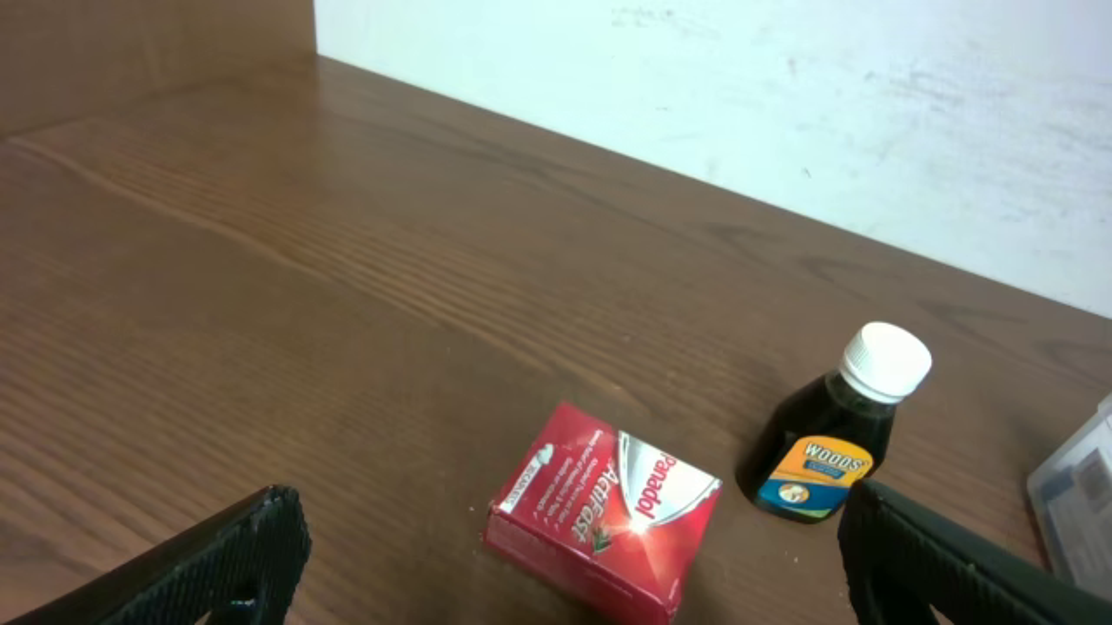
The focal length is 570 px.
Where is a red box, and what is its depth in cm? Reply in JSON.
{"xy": [600, 509], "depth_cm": 24.1}
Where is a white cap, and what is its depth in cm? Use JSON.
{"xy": [886, 361], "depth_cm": 23.1}
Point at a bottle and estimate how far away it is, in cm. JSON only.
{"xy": [820, 448], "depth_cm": 25.9}
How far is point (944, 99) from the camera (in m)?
0.49
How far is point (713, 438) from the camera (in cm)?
32.7
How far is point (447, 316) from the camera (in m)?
0.37
